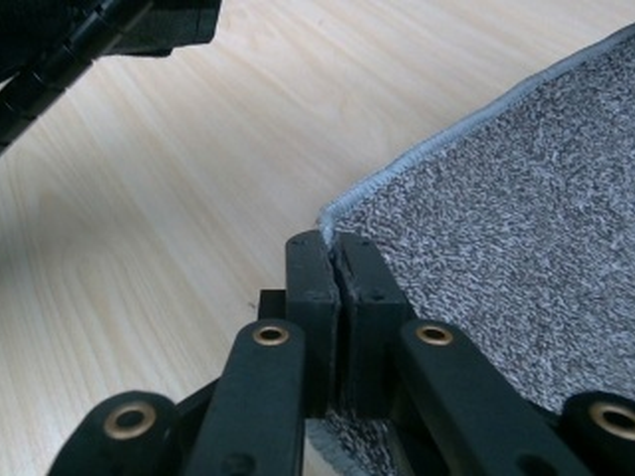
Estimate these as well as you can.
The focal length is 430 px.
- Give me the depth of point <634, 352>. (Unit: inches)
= 7.0
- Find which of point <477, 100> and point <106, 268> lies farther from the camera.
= point <477, 100>
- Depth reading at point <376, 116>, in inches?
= 10.8
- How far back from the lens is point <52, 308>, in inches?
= 7.0
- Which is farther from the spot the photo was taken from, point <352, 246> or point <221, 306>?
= point <221, 306>
